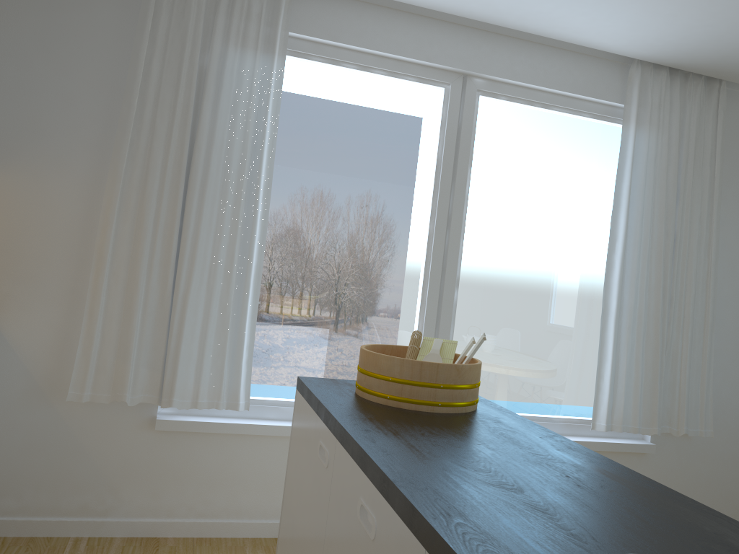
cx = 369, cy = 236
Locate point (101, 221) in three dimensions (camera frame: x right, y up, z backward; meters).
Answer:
(-1.20, 0.07, -2.86)

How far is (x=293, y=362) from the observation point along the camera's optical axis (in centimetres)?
323

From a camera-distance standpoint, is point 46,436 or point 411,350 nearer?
point 411,350

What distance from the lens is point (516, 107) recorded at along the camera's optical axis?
11.9 feet

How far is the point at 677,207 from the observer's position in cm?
371

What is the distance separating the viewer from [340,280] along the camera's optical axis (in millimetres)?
3309

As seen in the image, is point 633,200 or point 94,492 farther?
point 633,200

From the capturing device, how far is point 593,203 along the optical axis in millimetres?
3733

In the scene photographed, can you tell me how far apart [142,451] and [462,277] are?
1.82m

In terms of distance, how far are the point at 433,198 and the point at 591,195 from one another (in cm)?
99

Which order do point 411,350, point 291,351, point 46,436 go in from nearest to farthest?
point 411,350 < point 46,436 < point 291,351

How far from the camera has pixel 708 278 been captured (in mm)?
3759

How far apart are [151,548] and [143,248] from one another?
133 centimetres

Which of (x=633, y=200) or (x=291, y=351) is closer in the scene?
(x=291, y=351)

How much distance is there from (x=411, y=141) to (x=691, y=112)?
5.60 ft

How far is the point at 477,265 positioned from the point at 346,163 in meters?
0.92

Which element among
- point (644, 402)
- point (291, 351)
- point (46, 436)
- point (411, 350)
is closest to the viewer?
point (411, 350)

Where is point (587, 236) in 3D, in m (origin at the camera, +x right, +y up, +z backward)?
(1.27, 0.00, -3.71)

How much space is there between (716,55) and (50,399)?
3746 mm

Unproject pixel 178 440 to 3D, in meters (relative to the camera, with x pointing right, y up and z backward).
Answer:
(-0.89, -0.95, -2.98)

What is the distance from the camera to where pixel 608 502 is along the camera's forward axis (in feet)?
3.79

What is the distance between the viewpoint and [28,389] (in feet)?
9.24

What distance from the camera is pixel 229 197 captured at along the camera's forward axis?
9.79 feet
